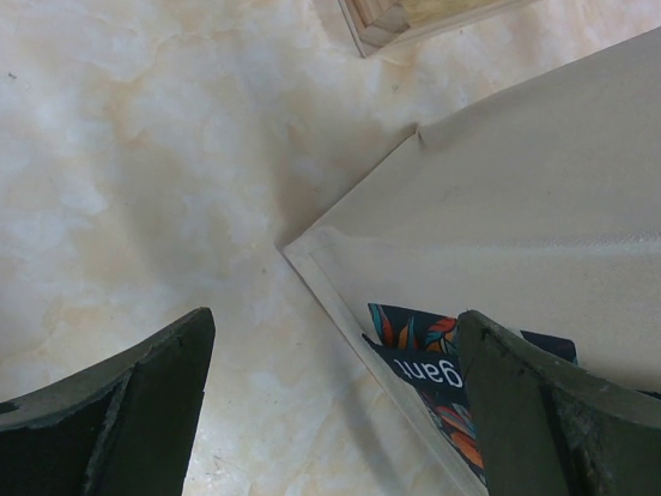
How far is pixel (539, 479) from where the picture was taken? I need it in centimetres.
Pixel (539, 479) sits 8.7 centimetres from the camera.
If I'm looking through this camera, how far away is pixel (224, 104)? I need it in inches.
Relative to the camera, pixel (224, 104) sits at a depth of 10.9 inches.
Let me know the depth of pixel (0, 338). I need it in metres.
The distance between the lens and pixel (0, 338) is 0.219 metres.
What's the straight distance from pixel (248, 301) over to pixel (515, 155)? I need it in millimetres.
Straight-line distance, pixel (248, 301) to pixel (515, 155): 166 millimetres.
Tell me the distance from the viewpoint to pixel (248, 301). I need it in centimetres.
Seen from the camera, pixel (248, 301) lies at a depth of 27.9 centimetres.
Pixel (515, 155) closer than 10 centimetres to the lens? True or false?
false
